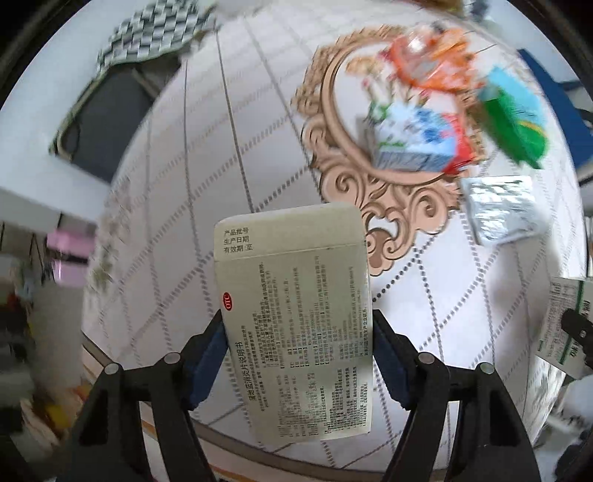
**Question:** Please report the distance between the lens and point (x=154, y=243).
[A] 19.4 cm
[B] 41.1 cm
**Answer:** A

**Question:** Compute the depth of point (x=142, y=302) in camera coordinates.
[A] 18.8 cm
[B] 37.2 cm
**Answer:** A

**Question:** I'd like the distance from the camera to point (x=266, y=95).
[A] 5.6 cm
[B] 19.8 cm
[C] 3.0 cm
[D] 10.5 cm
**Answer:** B

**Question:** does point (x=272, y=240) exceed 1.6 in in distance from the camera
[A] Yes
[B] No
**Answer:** A

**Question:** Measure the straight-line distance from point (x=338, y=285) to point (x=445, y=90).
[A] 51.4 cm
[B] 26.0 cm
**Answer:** B

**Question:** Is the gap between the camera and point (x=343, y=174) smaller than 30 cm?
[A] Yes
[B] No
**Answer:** A

